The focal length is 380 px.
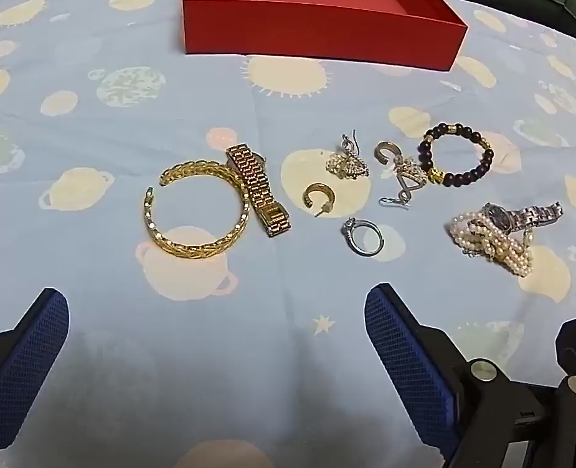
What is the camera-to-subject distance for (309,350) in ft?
0.563

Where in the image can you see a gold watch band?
(258, 189)

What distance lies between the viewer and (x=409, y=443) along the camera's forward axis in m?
0.154

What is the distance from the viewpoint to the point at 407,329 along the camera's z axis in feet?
0.309

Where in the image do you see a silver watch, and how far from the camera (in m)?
[522,217], 0.231 m

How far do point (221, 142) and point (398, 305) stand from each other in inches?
6.44

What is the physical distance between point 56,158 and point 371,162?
0.651 ft

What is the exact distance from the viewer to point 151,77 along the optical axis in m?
0.255

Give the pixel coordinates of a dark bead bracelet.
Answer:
[456, 157]

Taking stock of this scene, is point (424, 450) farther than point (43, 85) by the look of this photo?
No

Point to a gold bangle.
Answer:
(196, 212)

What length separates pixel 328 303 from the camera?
0.185 meters

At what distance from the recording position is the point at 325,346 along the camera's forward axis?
174 millimetres

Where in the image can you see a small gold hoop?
(317,198)

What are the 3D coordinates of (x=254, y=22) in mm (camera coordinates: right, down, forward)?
(-20, -156, 255)

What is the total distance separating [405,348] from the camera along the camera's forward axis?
92 mm

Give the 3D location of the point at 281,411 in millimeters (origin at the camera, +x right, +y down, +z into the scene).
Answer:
(0, 77, 156)

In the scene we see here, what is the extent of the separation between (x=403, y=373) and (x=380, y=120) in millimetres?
205

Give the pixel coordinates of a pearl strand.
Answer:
(494, 240)

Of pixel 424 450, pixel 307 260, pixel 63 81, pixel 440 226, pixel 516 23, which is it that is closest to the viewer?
pixel 424 450

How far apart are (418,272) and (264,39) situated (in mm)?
203

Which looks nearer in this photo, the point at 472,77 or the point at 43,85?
the point at 43,85

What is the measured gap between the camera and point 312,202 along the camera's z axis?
0.706 ft
